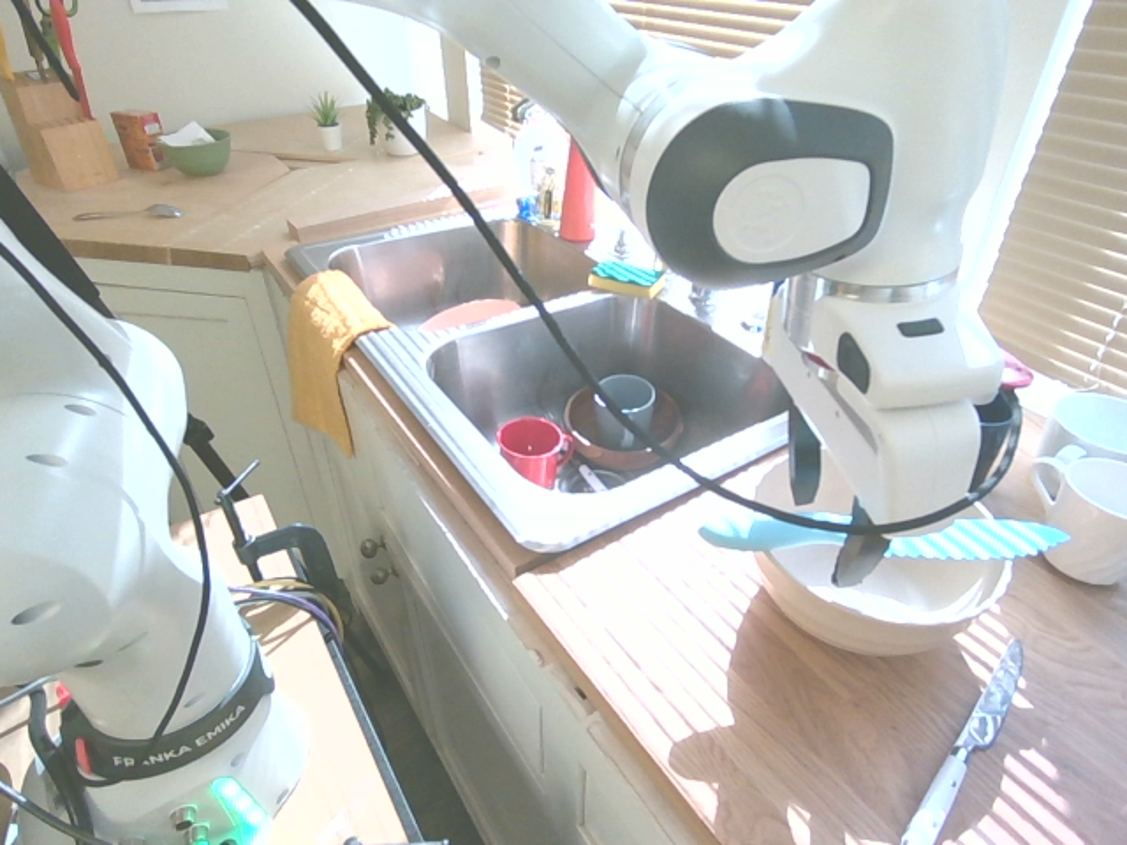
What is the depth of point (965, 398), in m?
0.342
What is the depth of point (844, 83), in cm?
29.2
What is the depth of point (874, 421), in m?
0.346
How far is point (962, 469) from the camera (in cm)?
34.4
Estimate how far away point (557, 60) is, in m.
0.363
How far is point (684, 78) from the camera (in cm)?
32.1
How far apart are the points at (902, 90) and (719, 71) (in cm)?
7.7
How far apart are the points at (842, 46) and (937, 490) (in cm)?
21.2
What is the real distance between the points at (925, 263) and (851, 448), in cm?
10.9
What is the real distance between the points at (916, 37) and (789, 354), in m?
0.224
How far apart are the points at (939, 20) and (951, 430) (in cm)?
17.9
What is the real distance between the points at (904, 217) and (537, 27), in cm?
20.2
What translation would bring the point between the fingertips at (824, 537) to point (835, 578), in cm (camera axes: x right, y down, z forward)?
-0.8, 2.0, -4.0
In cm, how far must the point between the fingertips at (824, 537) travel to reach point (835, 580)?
4.6
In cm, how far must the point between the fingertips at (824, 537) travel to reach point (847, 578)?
5.0
